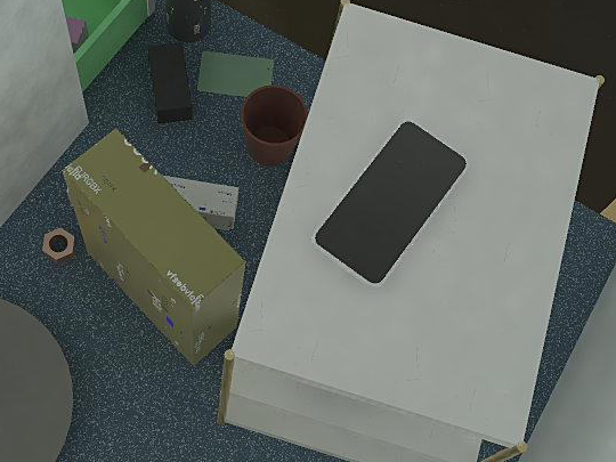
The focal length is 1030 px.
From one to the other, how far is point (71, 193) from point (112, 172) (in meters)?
0.063

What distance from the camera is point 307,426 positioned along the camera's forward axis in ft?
3.519

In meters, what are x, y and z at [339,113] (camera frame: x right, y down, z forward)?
(0.027, -0.100, 0.876)

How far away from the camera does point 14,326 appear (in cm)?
108.0

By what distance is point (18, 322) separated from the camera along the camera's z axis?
107.9 centimetres

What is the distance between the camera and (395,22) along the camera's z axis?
0.912 metres

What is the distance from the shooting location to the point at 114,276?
109.7 centimetres

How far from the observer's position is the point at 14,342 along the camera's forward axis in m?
1.079

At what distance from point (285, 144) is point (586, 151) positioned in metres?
0.581

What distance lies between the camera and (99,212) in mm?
914

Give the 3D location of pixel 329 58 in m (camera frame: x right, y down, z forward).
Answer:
(0.018, -0.149, 0.893)

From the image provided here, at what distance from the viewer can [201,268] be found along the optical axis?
0.895 metres

